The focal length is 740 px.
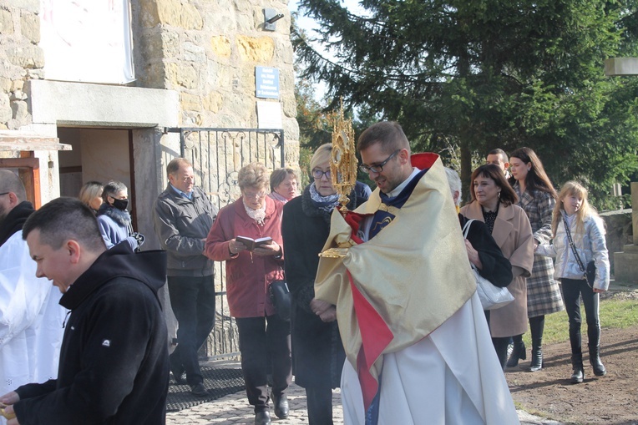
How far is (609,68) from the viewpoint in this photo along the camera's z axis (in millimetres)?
7773

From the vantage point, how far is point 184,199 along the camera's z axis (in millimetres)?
6738

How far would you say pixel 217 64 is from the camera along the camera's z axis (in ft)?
27.4

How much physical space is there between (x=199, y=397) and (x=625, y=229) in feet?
32.5

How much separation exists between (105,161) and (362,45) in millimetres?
7559

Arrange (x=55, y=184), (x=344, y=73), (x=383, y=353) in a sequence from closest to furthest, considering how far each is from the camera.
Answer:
1. (x=383, y=353)
2. (x=55, y=184)
3. (x=344, y=73)

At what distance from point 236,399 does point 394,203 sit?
3.51m

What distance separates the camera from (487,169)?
5.29 metres

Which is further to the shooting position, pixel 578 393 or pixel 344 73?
pixel 344 73

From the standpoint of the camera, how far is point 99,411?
7.61 feet

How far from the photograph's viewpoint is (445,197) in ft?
10.6

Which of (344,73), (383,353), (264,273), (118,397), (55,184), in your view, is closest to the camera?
(118,397)

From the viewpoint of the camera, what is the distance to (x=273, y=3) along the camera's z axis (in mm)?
8914

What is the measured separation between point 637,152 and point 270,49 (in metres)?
8.33

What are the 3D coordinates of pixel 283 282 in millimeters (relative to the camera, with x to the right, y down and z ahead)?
(-275, 544, 5727)

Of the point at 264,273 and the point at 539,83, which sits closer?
the point at 264,273

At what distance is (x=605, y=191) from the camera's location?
1398 cm

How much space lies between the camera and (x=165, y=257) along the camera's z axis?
279 cm

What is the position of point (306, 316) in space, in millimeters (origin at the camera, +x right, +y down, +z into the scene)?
(-72, 617, 4363)

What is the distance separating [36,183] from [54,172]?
121cm

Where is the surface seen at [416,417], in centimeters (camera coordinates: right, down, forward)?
(40, 85, 307)

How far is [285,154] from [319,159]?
464 cm

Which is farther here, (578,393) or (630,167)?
(630,167)
